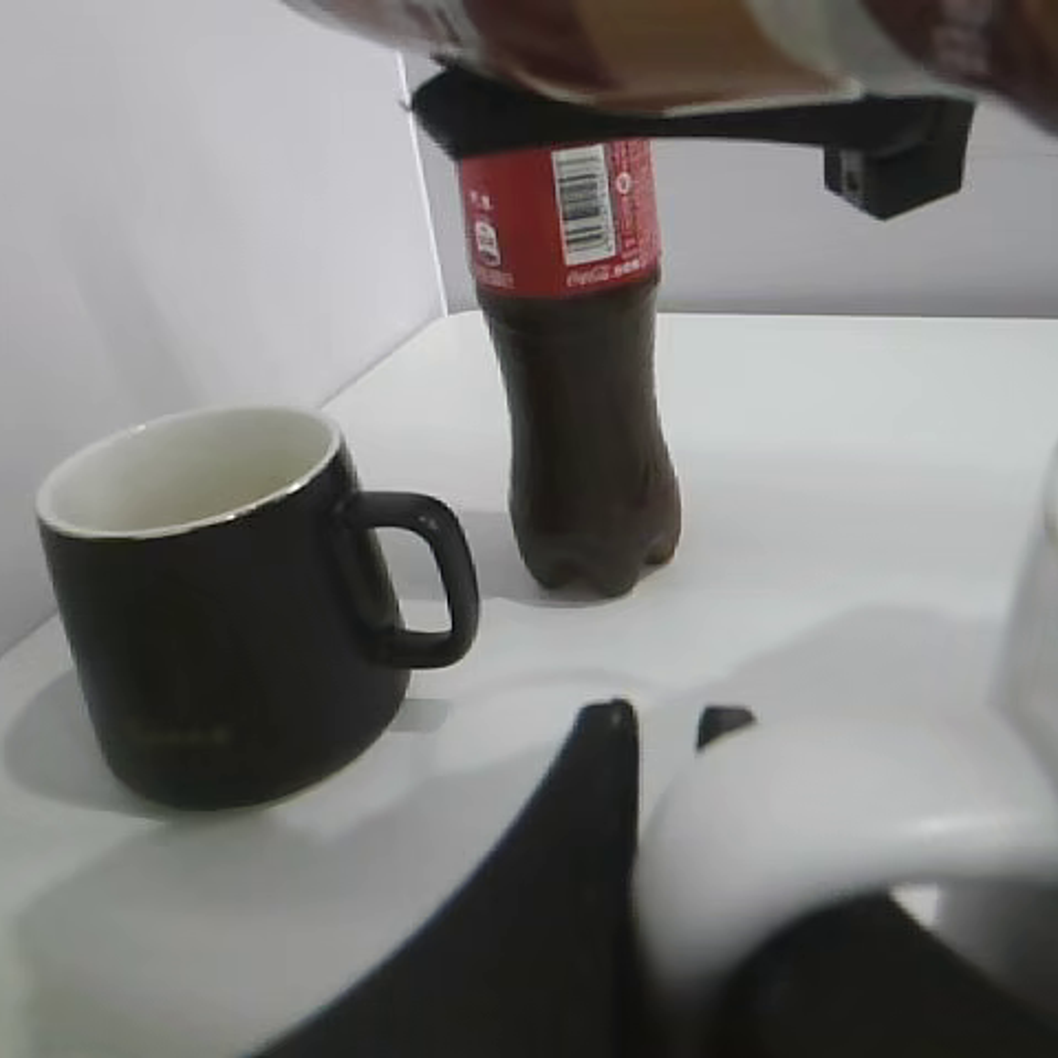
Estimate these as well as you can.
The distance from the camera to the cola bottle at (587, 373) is 0.341 meters.
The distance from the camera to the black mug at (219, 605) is 0.279 meters.
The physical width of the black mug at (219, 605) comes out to 0.107 meters.
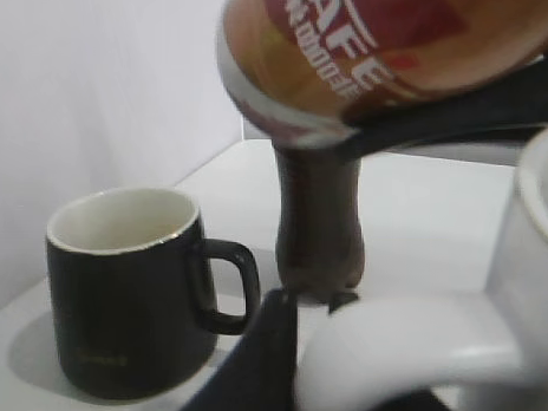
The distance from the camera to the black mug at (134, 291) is 0.291 meters.
